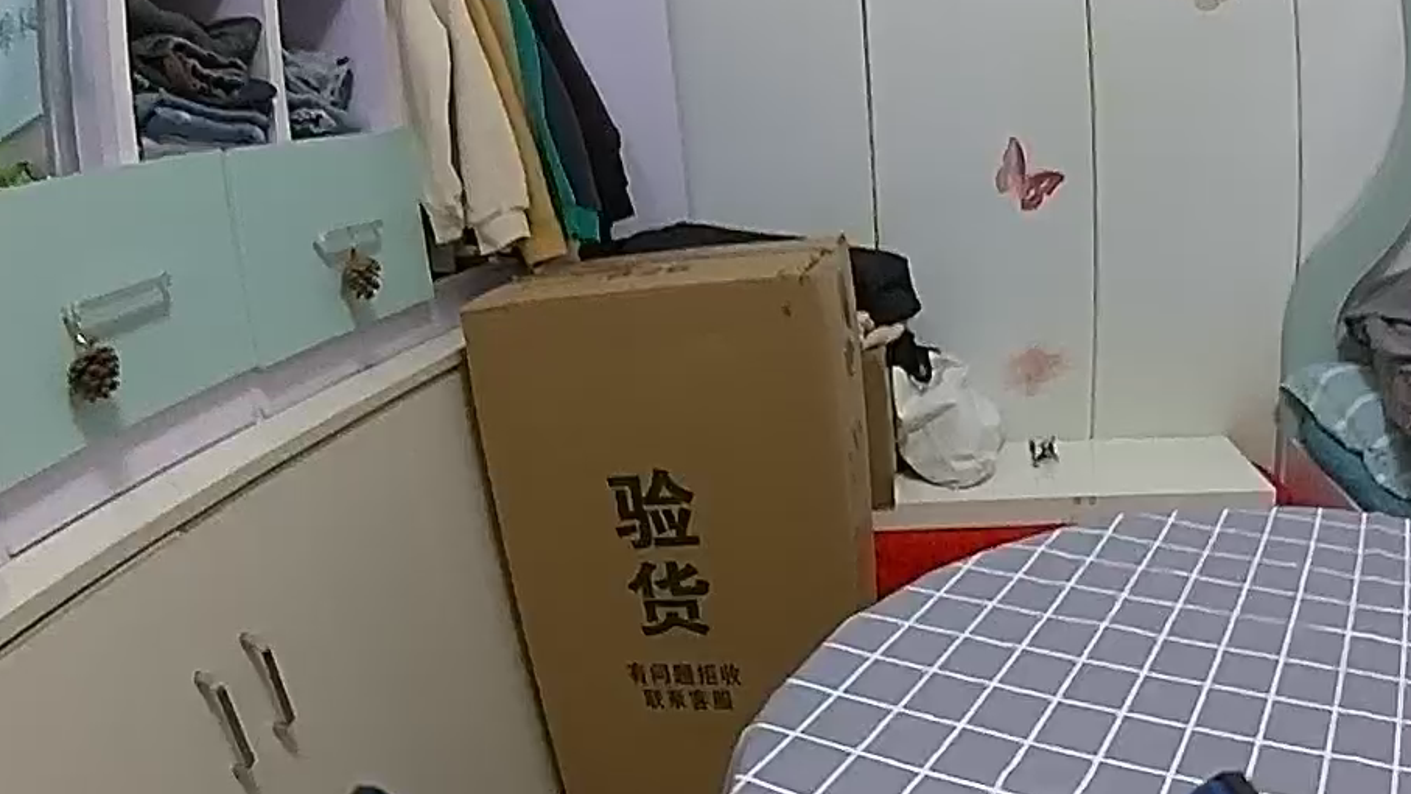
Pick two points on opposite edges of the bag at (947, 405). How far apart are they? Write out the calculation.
True size ≈ 23.1 cm
Edge pixels: (942, 355), (955, 486)
Size in pixels = sqrt((955 - 942)^2 + (486 - 355)^2) = 132 px
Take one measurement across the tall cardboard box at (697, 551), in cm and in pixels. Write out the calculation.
True size ≈ 47.0 cm
Edge pixels: (512, 581), (870, 524)
Size in pixels = sqrt((870 - 512)^2 + (581 - 524)^2) = 363 px
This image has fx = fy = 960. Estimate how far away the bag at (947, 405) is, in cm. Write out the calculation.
Depth = focal length * true size / size in pixels = 960 * 23.1 / 132 = 168.0 cm
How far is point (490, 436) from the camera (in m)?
1.144
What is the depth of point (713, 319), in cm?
105.0
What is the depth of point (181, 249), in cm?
75.0
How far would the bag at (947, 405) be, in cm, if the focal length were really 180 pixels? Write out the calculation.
Depth = focal length * true size / size in pixels = 180 * 23.1 / 132 = 31.5 cm
